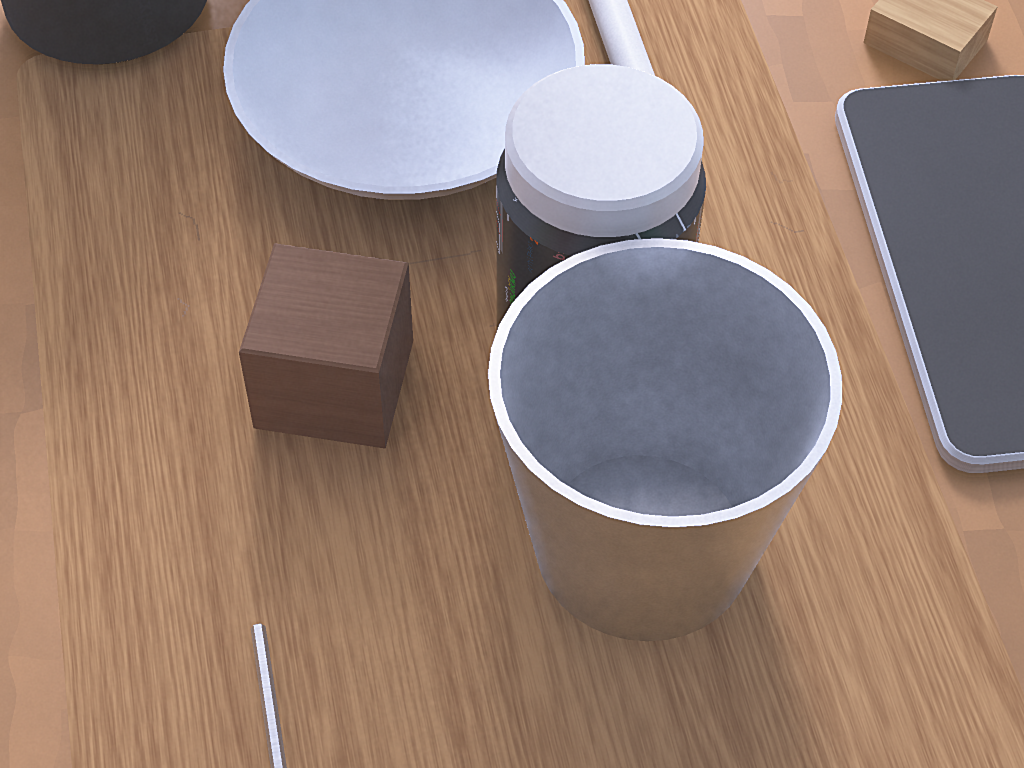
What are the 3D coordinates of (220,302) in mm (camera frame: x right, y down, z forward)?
(-95, -27, 602)

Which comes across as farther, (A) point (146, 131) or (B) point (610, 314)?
(A) point (146, 131)

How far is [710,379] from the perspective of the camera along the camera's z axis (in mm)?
533

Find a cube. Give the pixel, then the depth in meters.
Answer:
(328,345), 0.540 meters

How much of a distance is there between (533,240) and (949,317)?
155mm

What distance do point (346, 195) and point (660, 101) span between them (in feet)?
0.486

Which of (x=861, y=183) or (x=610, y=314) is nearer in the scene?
(x=610, y=314)

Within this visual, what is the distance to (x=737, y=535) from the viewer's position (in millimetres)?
467

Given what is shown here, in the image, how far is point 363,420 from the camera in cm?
55.7

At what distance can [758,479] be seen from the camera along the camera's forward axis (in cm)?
53.3

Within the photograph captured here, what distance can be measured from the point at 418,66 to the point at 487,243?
0.082 meters

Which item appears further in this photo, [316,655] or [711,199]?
[711,199]

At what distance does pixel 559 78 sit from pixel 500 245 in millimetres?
52

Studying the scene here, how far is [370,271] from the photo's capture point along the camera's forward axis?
21.88 inches

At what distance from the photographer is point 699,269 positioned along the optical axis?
50.7 cm

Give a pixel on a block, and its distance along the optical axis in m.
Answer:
(931,33), 0.652 m

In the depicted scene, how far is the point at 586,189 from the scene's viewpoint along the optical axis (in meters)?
0.500

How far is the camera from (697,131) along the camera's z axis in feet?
1.682

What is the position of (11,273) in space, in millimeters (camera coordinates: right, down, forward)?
(-165, -37, 608)
